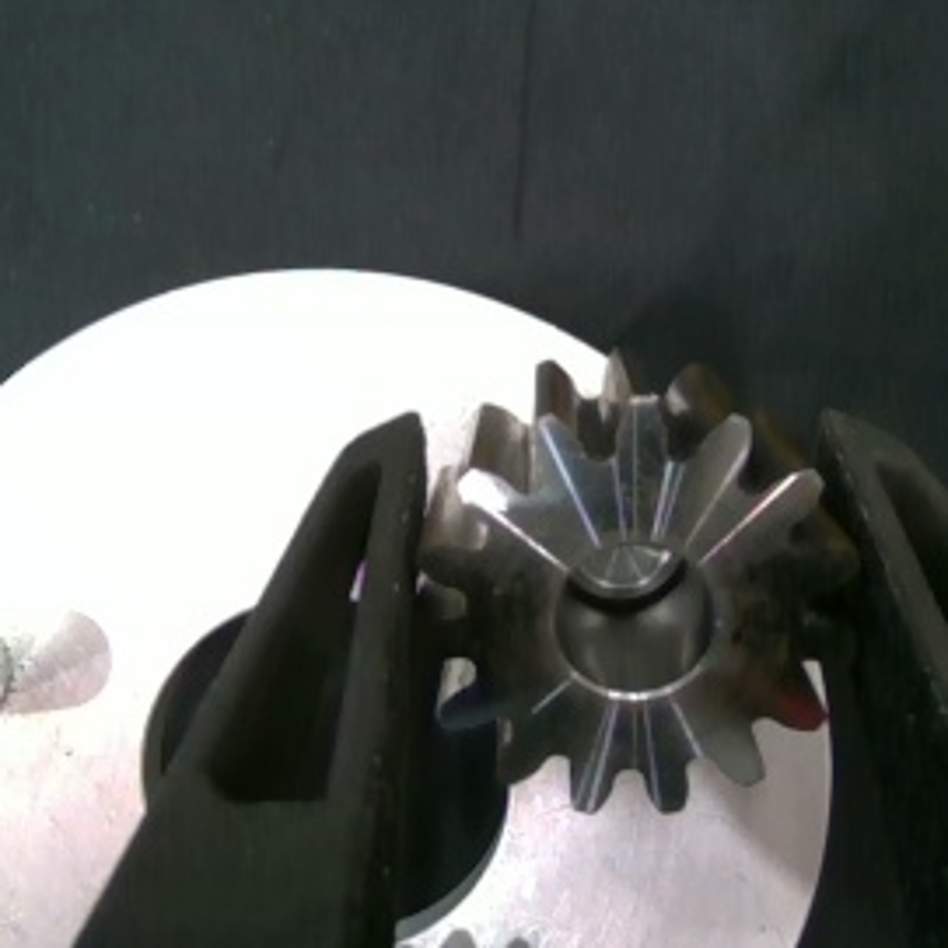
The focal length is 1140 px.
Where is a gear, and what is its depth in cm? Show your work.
Pixel: (631, 571)
Edges: (589, 808), (668, 392)
Size in pixels = sqrt((668 - 589)**2 + (808 - 392)**2) = 423 px
Actual size ~ 4.0 cm
Distance from the camera = focal length * actual size / size in pixels = 1140 * 4.0 / 423 = 10.8 cm
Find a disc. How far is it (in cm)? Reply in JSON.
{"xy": [103, 501], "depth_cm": 15.3}
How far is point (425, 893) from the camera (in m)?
0.16
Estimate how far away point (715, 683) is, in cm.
10.5
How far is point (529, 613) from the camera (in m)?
0.10
